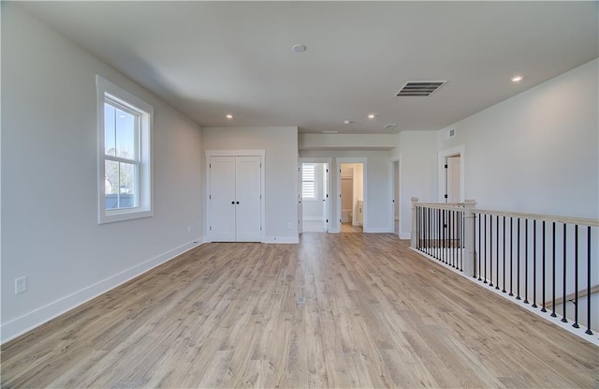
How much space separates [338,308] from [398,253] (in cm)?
267

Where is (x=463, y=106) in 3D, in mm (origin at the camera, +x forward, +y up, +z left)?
(4316, 1504, -2808)

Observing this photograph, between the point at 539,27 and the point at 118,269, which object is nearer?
the point at 539,27

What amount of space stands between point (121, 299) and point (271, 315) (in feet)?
5.44

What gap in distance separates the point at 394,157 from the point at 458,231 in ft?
9.85

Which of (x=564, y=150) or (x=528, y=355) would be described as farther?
(x=564, y=150)

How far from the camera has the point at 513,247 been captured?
3996mm

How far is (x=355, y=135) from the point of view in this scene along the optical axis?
6.38 meters

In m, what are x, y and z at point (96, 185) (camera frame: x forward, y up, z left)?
(2.73, 0.10, 2.19)

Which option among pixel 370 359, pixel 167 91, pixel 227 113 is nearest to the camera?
pixel 370 359

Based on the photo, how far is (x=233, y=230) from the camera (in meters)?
5.72

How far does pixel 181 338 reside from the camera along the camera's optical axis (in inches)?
77.3

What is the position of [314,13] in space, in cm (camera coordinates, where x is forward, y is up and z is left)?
(205, 147, -12)

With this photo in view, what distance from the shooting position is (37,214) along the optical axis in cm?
214

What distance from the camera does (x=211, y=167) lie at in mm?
5699

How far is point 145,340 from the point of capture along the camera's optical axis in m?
1.94

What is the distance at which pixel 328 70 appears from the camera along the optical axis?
9.86ft

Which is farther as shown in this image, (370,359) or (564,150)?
(564,150)

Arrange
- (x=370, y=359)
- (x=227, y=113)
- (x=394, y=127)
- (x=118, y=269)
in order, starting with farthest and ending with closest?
(x=394, y=127) > (x=227, y=113) > (x=118, y=269) > (x=370, y=359)

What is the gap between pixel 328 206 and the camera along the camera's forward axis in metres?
7.23

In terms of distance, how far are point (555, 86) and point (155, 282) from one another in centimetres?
564

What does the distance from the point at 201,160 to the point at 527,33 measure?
547cm

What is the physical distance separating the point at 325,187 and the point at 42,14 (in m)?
6.48
